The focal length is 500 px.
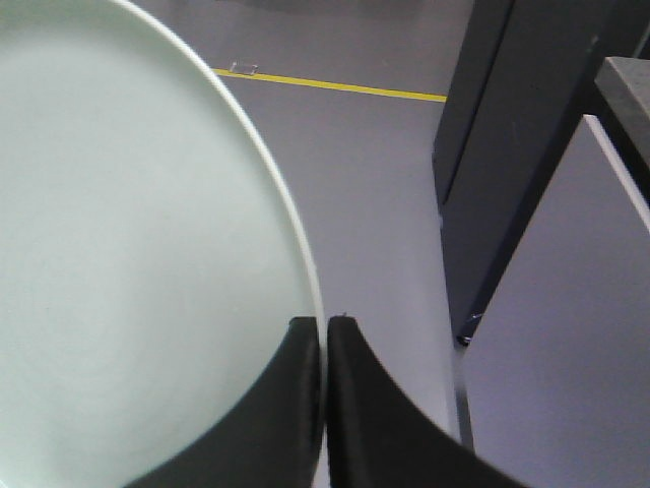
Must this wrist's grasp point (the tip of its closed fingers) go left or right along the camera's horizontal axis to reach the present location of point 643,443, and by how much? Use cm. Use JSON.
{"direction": "right", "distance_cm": 32.6}

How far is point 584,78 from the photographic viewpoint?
2.569ft

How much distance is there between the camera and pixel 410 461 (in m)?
0.063

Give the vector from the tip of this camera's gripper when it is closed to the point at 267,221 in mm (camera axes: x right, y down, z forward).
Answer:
(-15, -32, 13)

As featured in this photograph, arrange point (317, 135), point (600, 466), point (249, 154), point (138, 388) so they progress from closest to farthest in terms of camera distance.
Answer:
point (249, 154), point (138, 388), point (600, 466), point (317, 135)

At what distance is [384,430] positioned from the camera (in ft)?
0.234

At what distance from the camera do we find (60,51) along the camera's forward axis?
14.0 centimetres

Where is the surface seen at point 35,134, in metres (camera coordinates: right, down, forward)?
(-0.084, -0.027, 0.147)

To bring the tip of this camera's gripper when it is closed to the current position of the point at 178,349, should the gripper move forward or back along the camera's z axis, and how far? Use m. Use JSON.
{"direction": "forward", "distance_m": 0.025}

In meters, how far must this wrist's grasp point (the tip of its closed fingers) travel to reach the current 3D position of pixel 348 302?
1.282

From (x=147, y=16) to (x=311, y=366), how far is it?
91 mm

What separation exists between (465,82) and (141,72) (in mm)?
1527

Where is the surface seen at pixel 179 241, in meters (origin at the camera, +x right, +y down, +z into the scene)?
(-0.041, 0.004, 0.142)

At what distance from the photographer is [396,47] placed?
2.696 metres

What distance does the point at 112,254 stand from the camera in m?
0.148

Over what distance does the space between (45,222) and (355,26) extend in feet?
9.644

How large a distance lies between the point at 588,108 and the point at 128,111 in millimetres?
828

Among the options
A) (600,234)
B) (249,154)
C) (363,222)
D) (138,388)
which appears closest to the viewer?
(249,154)

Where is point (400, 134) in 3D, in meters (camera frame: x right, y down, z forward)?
(0.318, -0.379, 2.056)

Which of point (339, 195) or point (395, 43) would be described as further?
point (395, 43)

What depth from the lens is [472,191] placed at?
1.297 m

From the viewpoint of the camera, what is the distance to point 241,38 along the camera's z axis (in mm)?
2621

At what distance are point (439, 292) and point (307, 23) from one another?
197.0 centimetres

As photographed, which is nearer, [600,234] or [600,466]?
[600,466]

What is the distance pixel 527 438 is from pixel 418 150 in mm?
1352

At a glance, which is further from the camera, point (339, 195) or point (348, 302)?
point (339, 195)

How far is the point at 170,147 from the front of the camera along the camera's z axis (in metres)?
0.138
